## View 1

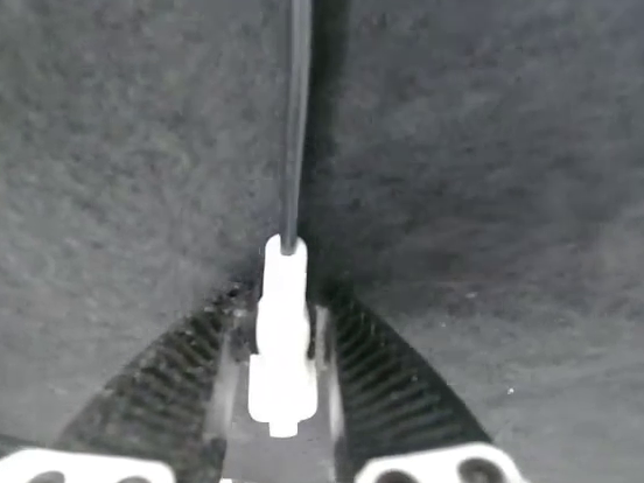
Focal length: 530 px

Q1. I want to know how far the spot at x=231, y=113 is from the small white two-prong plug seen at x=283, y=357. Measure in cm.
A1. 5.5

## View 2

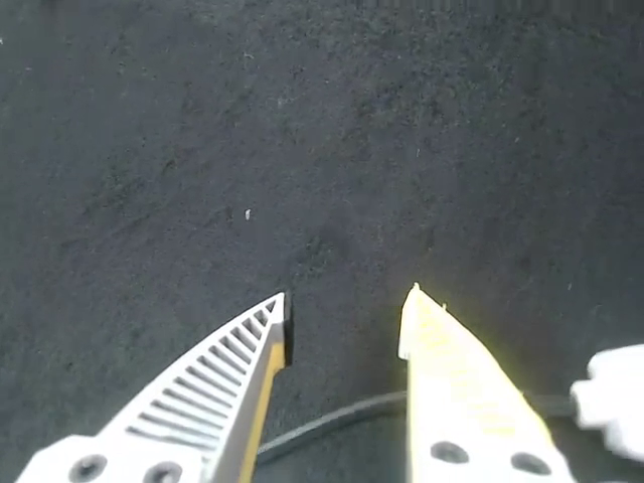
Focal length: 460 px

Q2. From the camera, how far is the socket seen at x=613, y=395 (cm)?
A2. 13.2

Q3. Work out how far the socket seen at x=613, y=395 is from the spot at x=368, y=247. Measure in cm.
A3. 8.7

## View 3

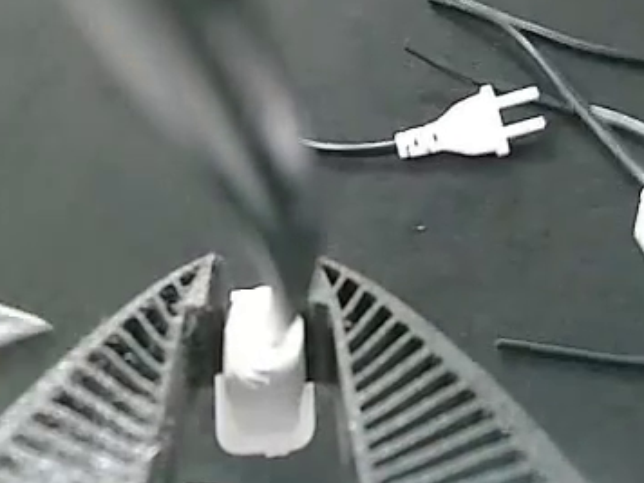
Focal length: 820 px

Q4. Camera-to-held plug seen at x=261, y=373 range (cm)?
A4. 11.9

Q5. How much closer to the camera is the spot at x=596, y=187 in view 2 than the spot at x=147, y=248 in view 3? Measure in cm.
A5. 14.4

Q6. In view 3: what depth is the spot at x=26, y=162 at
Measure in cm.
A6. 34.0

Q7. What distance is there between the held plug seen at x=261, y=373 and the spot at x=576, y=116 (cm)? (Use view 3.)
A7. 21.3

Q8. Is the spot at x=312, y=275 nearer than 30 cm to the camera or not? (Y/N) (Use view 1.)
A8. Y

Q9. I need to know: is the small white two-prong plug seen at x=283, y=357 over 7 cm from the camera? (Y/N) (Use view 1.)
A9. Y

